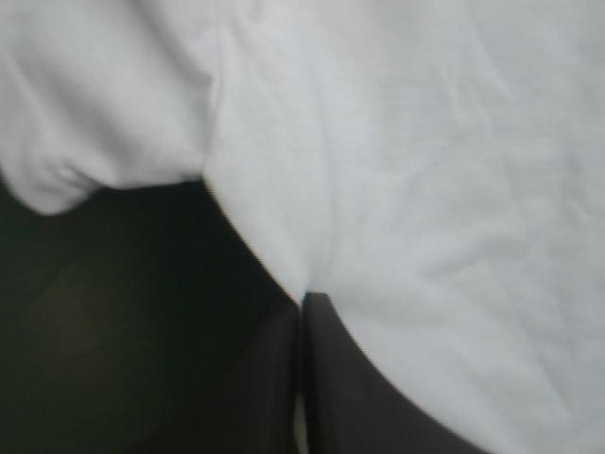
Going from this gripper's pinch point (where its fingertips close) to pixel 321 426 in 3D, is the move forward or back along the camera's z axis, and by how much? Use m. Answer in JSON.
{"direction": "back", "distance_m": 0.055}

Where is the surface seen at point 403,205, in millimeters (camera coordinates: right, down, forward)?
(39, 1, 175)

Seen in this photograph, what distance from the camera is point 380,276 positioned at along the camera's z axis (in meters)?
0.169

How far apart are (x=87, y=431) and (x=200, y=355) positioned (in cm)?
5.1

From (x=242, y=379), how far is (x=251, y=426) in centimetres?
1.4

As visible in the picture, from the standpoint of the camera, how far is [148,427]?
0.181 m

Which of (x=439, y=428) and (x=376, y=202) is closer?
(x=439, y=428)

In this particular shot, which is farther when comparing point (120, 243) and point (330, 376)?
point (120, 243)

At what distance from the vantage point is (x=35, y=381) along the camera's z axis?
0.570 ft

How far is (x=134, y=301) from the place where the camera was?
17.4cm

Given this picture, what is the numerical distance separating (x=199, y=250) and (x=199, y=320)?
27 millimetres

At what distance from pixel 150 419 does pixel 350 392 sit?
0.135 meters

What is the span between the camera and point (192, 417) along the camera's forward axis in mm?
67

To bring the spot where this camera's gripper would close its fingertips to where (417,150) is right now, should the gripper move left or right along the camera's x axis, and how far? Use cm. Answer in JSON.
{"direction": "right", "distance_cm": 4.3}

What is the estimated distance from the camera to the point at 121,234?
0.559 feet

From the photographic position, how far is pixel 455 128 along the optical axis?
180 millimetres

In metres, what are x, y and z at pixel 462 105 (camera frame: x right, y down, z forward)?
(0.063, -0.038, 0.180)

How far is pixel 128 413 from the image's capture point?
0.179 metres

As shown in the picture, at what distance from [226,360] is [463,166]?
4.64 inches

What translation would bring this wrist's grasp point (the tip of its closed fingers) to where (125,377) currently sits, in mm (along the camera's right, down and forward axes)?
(-67, 34, 57)

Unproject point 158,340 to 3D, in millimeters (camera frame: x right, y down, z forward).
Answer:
(-53, 52, 177)

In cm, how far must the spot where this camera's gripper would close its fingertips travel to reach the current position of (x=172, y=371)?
8.3

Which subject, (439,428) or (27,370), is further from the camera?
(27,370)

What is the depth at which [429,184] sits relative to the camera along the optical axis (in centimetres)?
17.9
